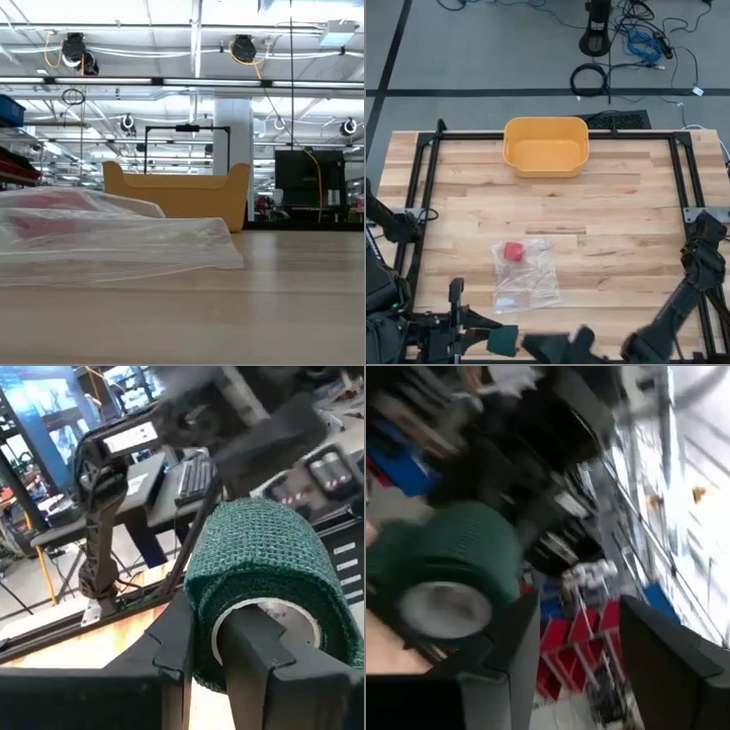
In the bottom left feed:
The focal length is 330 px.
1. What's the distance to the green bandage roll at [265, 585] from the camera position?
A: 0.089 meters
B: 0.190 meters
A
2. What's the distance to the surface at [148, 485] from the camera position?
A: 1.168 meters
B: 0.550 meters
C: 5.268 meters
D: 2.481 meters
A
3. What's the distance to the surface at [288, 392] from the camera position?
A: 0.194 meters
B: 0.376 meters
A
4. What's the distance to the surface at [210, 554] from the camera position?
A: 0.068 meters
B: 0.099 meters
B
